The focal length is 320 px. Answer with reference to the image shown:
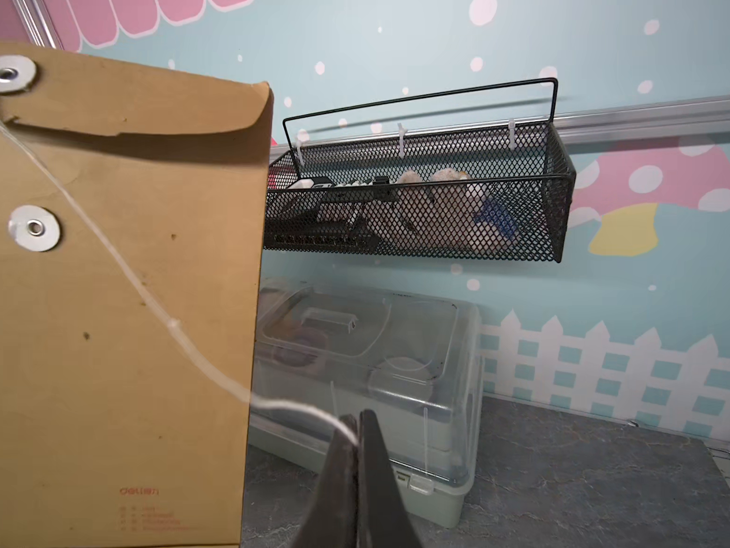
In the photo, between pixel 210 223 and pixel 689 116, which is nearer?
pixel 210 223

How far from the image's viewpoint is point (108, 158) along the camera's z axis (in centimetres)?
14.4

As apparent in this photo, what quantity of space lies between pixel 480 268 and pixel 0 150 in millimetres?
523

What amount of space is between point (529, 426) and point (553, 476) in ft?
0.25

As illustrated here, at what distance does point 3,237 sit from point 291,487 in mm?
471

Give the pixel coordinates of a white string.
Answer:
(131,277)

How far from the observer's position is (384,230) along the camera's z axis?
35.4 cm

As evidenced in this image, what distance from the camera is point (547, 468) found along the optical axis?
1.571 feet

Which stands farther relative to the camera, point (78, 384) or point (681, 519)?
point (681, 519)

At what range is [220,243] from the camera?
0.15m

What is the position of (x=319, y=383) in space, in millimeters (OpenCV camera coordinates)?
(-57, 125, 390)

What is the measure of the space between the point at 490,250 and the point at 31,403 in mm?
355

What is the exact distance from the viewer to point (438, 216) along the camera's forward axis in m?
0.32

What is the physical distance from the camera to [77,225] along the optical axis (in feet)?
0.48

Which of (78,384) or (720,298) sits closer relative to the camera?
(78,384)

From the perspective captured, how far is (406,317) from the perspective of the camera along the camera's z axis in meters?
0.45

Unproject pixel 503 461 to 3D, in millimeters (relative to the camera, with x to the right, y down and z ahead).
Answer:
(208, 263, 492)

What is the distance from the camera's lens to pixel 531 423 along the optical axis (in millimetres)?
539
